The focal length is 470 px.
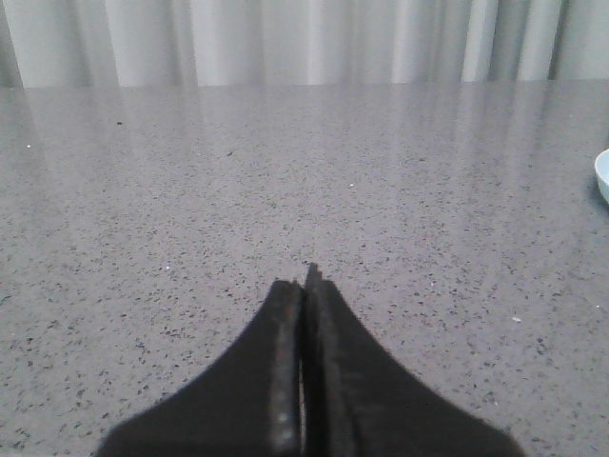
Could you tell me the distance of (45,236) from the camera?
1.024 feet

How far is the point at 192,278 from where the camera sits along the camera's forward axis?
0.866 feet

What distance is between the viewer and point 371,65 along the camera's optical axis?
736 mm

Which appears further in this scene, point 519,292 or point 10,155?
point 10,155

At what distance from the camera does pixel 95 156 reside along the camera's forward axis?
45.1 cm

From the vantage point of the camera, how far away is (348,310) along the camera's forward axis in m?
0.102

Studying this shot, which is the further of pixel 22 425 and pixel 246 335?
pixel 22 425

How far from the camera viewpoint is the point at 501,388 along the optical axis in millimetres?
191

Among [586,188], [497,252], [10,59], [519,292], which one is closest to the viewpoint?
[519,292]

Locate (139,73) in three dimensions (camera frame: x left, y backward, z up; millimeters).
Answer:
(258, -730, 208)

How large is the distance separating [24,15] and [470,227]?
0.711 m

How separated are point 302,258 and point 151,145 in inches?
10.66

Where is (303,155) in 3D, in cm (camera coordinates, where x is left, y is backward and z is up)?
(0.2, -44.0, 4.9)

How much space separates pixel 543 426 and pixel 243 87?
25.35 inches

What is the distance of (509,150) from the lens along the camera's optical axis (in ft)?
1.432

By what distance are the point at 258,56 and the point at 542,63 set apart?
1.436ft

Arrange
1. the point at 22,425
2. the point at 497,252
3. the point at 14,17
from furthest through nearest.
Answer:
the point at 14,17
the point at 497,252
the point at 22,425

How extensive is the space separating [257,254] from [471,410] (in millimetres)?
146

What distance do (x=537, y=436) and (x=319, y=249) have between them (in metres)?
0.151

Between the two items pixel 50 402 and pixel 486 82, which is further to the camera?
pixel 486 82

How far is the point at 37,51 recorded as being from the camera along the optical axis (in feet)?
2.352

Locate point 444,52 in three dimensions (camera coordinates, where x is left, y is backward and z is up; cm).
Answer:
(-21.6, -72.8, 23.9)

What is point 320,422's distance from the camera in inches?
3.20
